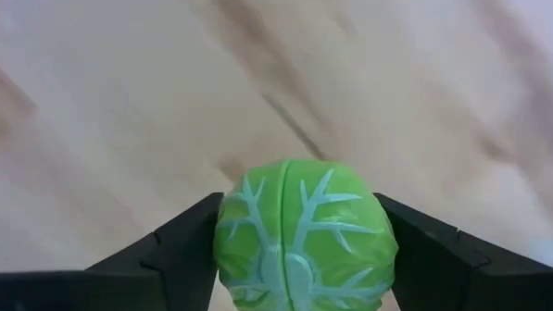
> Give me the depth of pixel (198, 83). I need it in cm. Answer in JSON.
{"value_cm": 15.3}
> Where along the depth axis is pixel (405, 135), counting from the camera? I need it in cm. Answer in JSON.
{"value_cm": 16.8}
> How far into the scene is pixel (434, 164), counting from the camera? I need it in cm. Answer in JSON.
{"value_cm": 17.3}
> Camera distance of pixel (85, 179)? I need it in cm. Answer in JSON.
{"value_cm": 15.4}
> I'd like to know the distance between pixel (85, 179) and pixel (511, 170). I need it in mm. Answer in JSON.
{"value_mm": 240}
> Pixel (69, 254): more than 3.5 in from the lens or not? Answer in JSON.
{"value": true}
